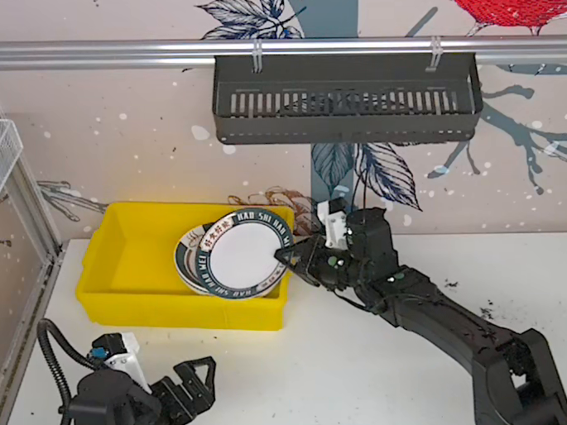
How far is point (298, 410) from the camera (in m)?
1.001
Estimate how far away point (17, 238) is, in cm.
118.4
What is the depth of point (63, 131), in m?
1.105
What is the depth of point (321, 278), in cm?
96.8
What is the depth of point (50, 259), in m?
1.294
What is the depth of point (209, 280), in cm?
105.4
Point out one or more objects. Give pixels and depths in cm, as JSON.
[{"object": "black hanging basket", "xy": [258, 97], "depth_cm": 97.2}]
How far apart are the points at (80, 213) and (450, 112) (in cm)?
75.7
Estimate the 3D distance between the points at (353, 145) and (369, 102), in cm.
8.8
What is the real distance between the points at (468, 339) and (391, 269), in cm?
21.2
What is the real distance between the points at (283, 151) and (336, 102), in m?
0.137
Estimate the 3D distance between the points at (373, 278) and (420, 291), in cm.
8.9
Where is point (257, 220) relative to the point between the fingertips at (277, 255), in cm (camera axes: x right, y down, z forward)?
-3.9, -6.8, 5.6
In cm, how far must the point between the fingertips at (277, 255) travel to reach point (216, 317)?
15.8
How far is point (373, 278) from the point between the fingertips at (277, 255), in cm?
21.2
